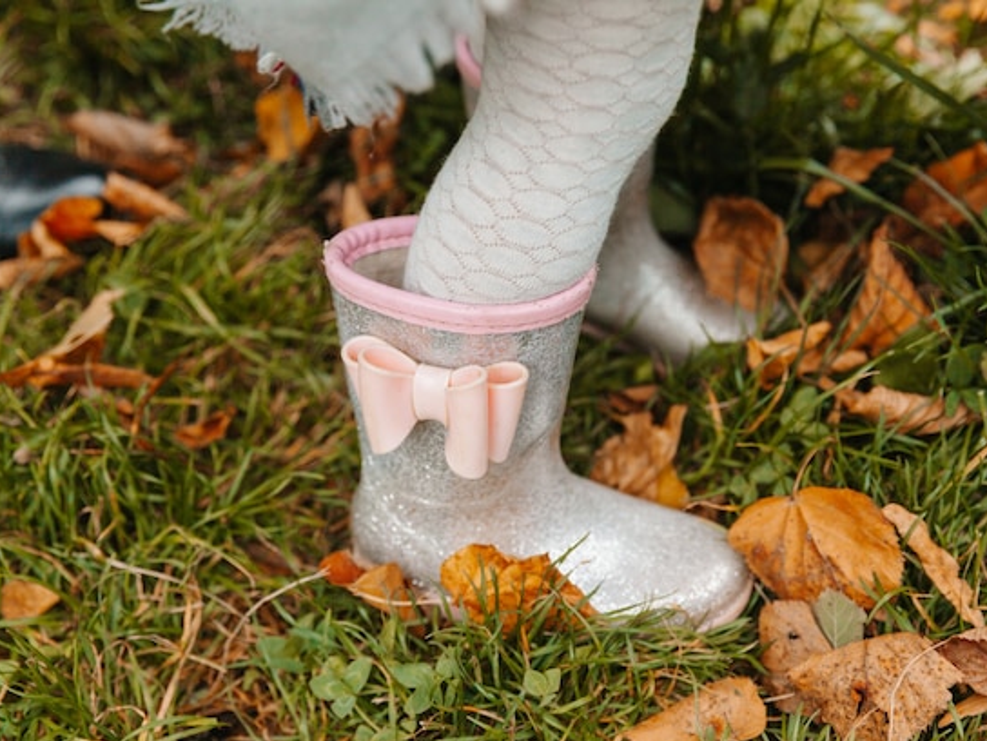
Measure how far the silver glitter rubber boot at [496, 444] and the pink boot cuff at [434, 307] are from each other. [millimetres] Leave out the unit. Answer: 73
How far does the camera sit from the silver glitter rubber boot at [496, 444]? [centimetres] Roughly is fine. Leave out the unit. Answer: 76
